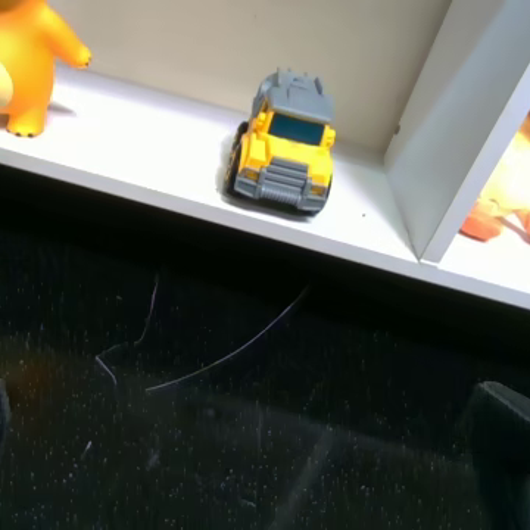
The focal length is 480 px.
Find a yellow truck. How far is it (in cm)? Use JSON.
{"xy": [281, 156], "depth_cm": 27.8}
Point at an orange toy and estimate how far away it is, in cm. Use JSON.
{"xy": [6, 36], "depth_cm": 28.5}
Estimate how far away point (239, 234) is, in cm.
39.0
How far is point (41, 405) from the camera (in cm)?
26.4
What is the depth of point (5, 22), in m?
0.285
